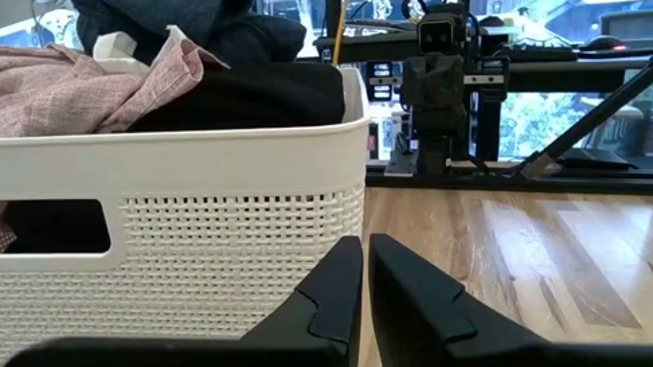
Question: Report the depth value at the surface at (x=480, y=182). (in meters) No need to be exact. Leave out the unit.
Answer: 0.82

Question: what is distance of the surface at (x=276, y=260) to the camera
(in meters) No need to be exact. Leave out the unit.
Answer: 0.18

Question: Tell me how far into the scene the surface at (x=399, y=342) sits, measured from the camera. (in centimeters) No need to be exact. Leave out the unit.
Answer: 8

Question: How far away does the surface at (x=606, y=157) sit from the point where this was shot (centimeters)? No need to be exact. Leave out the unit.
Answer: 90

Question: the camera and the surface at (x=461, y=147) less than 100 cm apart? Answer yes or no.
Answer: Yes.

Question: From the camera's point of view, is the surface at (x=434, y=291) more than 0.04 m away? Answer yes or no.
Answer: Yes.

